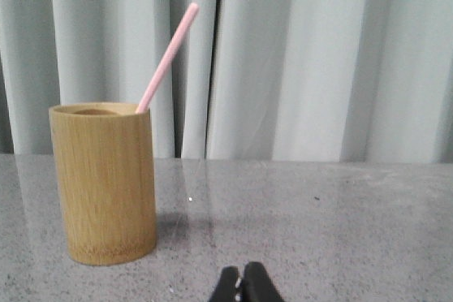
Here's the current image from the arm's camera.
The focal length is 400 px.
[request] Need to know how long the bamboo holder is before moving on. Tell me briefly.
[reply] Roughly 0.147 m at its longest.
